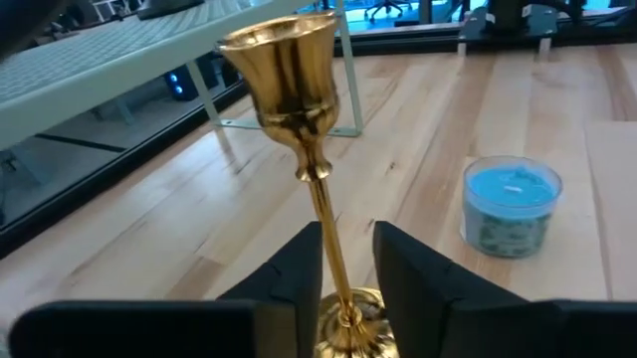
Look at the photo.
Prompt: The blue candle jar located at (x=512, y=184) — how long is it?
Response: 0.064 metres

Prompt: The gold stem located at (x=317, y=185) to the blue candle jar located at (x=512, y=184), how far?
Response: 0.143 metres

